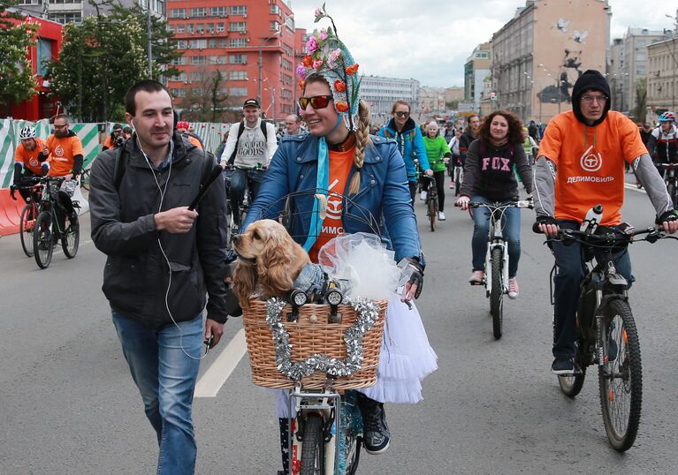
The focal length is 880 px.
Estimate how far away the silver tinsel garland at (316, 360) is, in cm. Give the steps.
Edges: (265, 319), (378, 319)
Real size ~ 39.2 cm
Apparent size = 378 - 265 = 113 px
Distance from the camera = focal length * real size / apparent size = 880 * 39.2 / 113 = 305.3 cm
